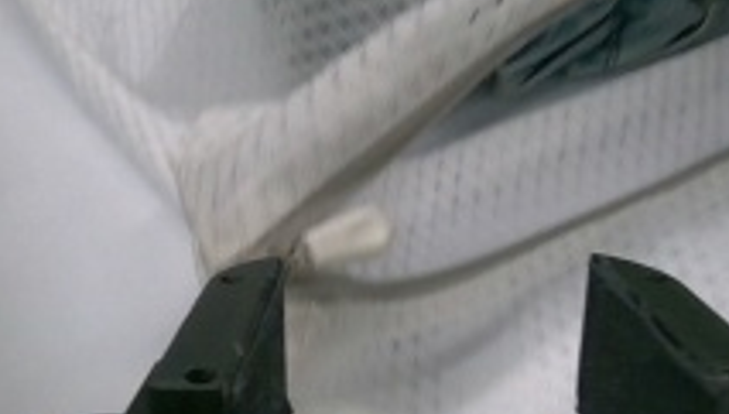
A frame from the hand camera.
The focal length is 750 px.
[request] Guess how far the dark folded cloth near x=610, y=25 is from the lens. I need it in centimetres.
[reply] 25.1 centimetres
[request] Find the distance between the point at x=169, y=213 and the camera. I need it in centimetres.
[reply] 24.7 centimetres
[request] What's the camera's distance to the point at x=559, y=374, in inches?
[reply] 7.3 inches
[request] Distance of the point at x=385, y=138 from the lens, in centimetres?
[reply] 14.6 centimetres
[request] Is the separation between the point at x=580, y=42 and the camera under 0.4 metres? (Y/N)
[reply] Y
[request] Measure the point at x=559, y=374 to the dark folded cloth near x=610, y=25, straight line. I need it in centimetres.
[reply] 12.5 centimetres
